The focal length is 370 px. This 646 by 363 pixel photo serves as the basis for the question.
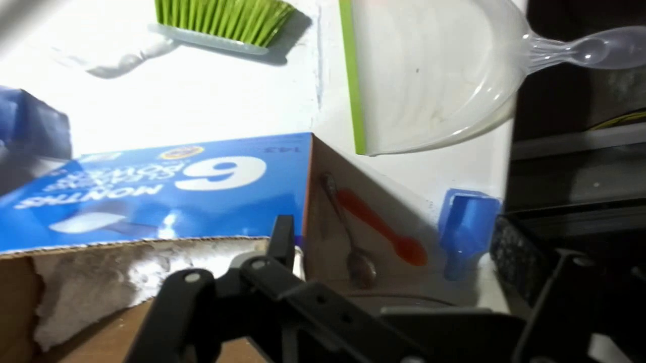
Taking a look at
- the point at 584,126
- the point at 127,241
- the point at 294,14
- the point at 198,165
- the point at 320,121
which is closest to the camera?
the point at 127,241

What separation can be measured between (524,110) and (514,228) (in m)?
1.281

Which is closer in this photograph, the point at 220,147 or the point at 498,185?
the point at 220,147

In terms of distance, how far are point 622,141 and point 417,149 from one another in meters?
1.196

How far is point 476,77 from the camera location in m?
0.424

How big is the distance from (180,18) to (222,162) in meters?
0.155

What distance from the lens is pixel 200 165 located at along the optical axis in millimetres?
356

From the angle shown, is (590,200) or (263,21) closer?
(263,21)

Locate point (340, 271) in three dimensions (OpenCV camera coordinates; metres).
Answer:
(0.022, 0.124, 0.520)

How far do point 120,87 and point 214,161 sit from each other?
0.176 metres

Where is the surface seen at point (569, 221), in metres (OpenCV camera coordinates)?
(0.877, 0.134, 1.333)

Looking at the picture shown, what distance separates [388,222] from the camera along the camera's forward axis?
1.633ft

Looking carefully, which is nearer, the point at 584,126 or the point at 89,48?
the point at 89,48

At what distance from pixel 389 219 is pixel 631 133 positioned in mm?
1219

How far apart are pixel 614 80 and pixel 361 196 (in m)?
1.192

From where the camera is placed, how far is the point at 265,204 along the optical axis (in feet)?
0.884

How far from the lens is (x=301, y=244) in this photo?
0.738 feet

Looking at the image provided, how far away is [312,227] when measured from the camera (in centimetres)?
49.5

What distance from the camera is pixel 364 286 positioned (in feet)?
1.715

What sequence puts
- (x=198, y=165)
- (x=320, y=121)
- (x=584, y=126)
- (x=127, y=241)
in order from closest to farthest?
(x=127, y=241), (x=198, y=165), (x=320, y=121), (x=584, y=126)

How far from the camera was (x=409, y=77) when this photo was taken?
0.428 m

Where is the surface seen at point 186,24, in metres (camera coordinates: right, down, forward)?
(-0.143, -0.165, 0.382)

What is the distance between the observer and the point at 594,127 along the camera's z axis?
1.265 m
